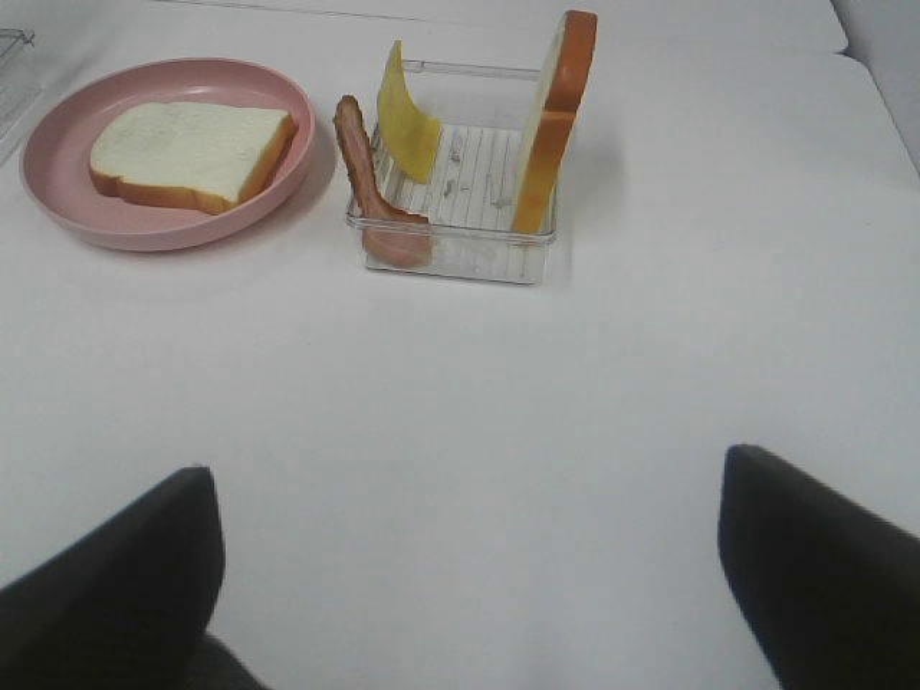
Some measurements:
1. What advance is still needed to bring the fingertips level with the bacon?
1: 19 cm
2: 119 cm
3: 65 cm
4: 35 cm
4
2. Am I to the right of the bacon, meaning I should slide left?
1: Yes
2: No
1
